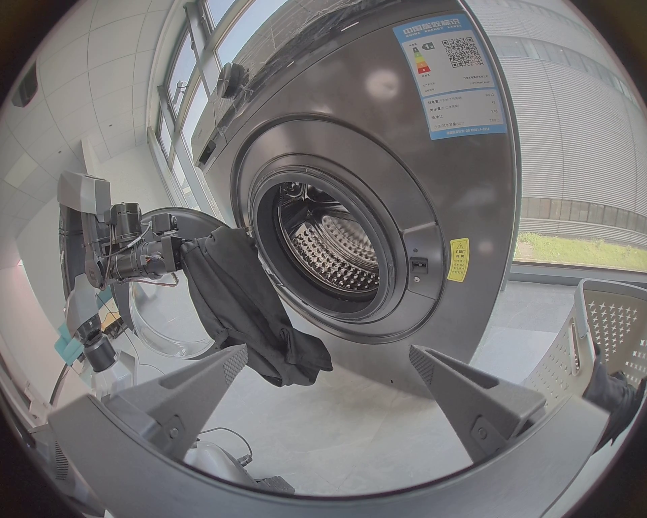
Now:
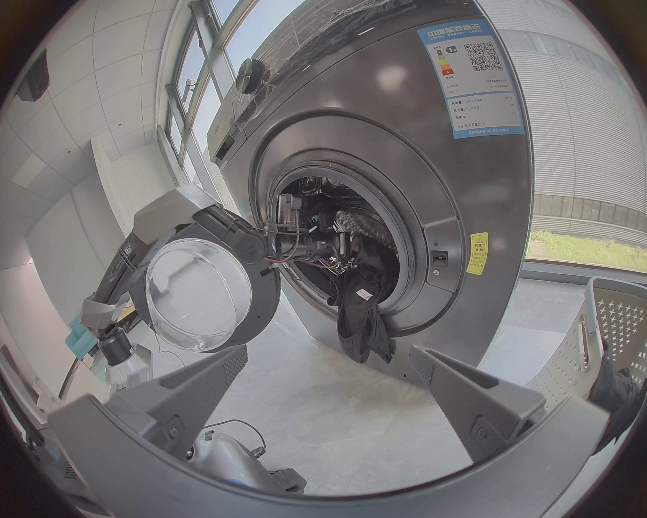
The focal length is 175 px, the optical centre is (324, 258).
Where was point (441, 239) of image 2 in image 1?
[421, 246]
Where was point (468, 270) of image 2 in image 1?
[449, 277]
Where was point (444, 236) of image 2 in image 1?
[423, 243]
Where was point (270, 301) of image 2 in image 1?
hidden
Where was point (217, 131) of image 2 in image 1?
[200, 135]
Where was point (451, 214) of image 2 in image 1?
[429, 220]
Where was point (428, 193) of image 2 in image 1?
[406, 198]
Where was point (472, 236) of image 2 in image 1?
[452, 242]
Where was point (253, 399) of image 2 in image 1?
[240, 406]
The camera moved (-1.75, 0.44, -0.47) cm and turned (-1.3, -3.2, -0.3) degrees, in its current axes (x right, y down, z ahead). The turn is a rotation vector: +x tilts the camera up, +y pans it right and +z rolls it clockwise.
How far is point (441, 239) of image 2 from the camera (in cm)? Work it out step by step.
Match in image 1: (421, 246)
Lens distortion: too large to triangulate
Depth ≈ 18.1 cm
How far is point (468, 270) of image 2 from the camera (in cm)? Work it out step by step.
Match in image 1: (449, 277)
Lens distortion: too large to triangulate
Depth ≈ 17.1 cm
